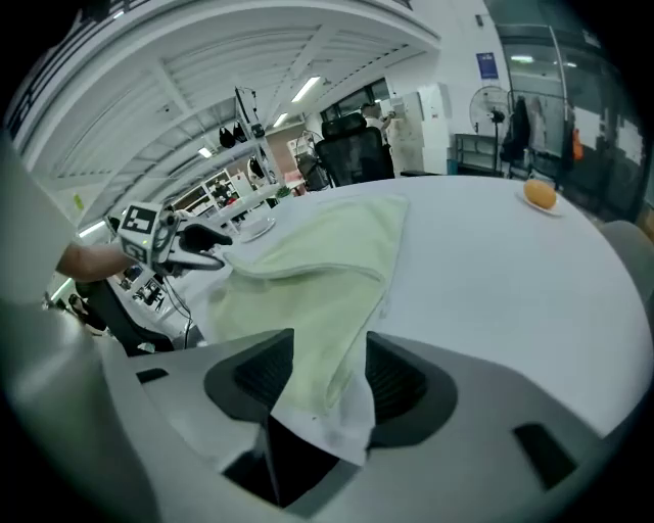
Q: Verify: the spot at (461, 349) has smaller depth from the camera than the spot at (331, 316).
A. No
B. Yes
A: B. Yes
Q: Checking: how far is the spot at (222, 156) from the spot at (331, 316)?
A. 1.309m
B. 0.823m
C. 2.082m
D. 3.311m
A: A. 1.309m
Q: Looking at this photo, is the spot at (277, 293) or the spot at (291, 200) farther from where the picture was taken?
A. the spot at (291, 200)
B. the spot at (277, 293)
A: A. the spot at (291, 200)
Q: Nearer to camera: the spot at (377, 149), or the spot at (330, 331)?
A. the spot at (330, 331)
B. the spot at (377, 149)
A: A. the spot at (330, 331)
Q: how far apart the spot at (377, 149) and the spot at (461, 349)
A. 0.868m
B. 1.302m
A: B. 1.302m
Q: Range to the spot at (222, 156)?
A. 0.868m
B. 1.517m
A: A. 0.868m
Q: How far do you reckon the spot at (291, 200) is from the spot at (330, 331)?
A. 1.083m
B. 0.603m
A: B. 0.603m
